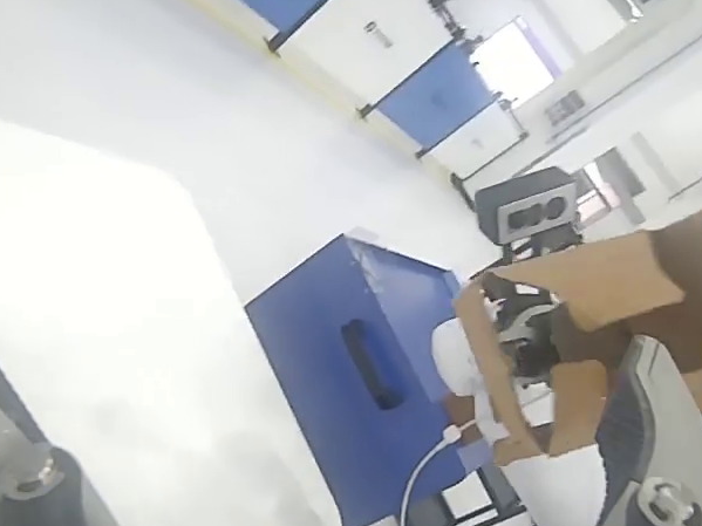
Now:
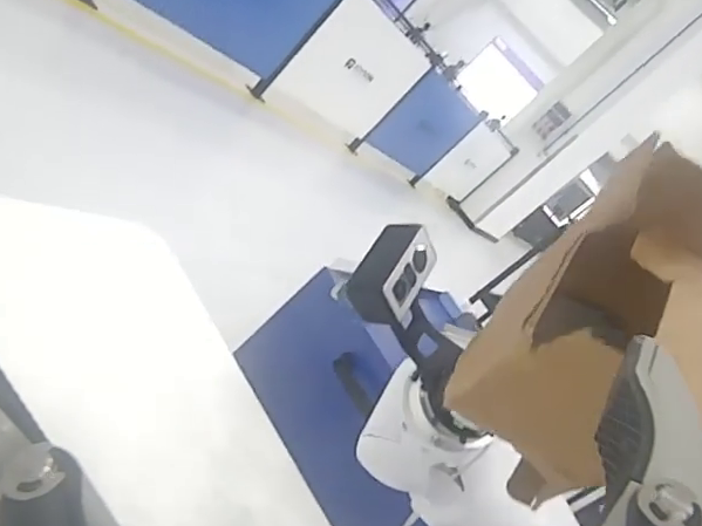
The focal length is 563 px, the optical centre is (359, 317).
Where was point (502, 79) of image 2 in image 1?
[519, 59]
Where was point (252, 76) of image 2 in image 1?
[270, 28]
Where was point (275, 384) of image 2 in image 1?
[285, 344]
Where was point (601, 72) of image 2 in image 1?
[620, 65]
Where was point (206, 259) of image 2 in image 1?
[209, 212]
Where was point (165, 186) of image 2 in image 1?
[174, 133]
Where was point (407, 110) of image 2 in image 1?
[421, 81]
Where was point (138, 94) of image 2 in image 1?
[153, 34]
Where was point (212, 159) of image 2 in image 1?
[222, 110]
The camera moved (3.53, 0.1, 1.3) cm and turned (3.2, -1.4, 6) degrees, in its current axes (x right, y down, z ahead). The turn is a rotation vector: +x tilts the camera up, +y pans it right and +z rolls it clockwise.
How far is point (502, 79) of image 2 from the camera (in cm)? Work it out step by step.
In image 1: (519, 59)
Lens distortion: small
Corrected for the turn = (519, 59) rotated by (-3.2, 1.4, -6) degrees = (504, 79)
Disparity in x = 504 - 502 = 2 px, too small to triangulate
Estimated depth ≈ 654.1 cm
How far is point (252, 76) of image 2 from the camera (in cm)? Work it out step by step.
In image 1: (270, 28)
Lens distortion: small
Corrected for the turn = (270, 28) rotated by (-3.2, 1.4, -6) degrees = (259, 77)
Disparity in x = 259 - 252 = 7 px, too small to triangulate
Estimated depth ≈ 393.9 cm
